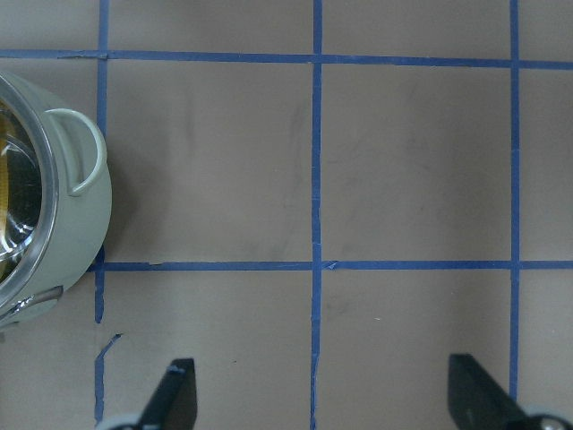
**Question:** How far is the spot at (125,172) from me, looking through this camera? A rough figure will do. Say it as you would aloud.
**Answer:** Forty-seven centimetres.

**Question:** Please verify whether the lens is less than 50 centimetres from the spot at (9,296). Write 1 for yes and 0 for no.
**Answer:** 1

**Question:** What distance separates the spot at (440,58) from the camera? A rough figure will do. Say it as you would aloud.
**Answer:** Forty-eight centimetres.

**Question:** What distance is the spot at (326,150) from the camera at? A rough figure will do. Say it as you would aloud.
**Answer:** Forty-eight centimetres.

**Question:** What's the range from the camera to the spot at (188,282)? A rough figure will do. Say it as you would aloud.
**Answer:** Forty-seven centimetres.

